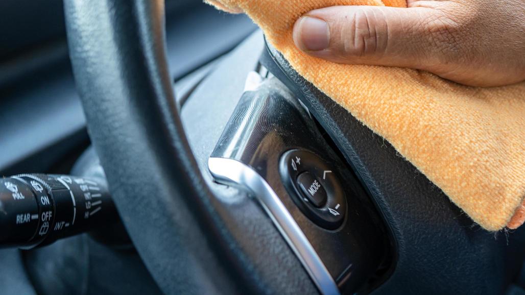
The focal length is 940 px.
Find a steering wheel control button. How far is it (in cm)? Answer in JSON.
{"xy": [314, 188], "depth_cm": 43.8}
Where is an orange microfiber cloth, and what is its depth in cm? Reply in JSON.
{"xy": [383, 97], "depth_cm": 41.4}
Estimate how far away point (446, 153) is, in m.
0.416
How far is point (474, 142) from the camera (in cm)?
42.3
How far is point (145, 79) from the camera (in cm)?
35.0
